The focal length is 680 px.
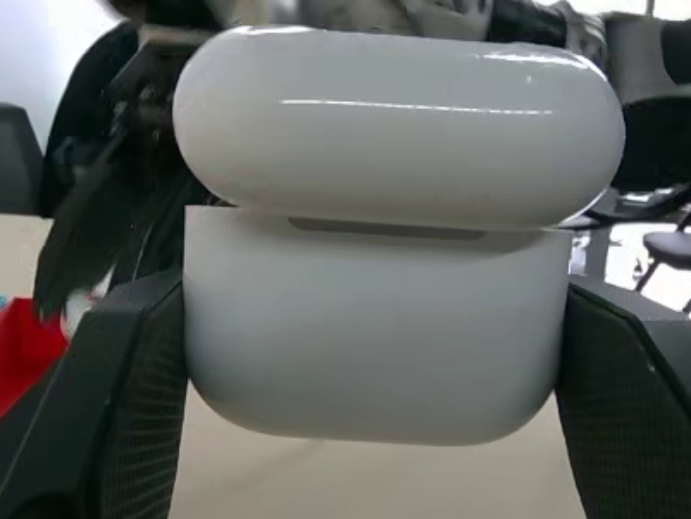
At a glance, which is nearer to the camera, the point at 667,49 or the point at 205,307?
the point at 205,307

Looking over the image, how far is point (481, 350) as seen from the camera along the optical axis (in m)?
0.09

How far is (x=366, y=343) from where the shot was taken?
8.6 centimetres

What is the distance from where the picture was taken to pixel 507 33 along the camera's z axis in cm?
30.8

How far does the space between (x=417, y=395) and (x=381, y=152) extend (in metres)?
0.03

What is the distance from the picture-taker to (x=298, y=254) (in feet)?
0.28

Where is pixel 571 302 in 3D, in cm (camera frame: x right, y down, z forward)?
(2.9, 0.6, 9.0)

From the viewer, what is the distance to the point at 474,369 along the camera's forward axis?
0.09 m

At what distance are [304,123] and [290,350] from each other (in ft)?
0.10

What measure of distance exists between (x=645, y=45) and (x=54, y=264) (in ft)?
0.94

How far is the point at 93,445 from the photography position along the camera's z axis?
6.1 centimetres

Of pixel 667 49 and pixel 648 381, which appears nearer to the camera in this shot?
pixel 648 381

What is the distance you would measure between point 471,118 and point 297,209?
0.02 m

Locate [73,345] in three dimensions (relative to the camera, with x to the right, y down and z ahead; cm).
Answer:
(-2.9, 0.9, 7.3)

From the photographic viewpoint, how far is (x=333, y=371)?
0.09 m

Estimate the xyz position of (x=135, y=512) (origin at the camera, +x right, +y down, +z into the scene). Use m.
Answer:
(-0.021, 0.025, 0.067)

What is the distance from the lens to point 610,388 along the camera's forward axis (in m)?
0.08

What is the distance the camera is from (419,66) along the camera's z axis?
3.06 inches

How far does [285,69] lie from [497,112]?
0.02 m

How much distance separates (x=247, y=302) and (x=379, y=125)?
28mm
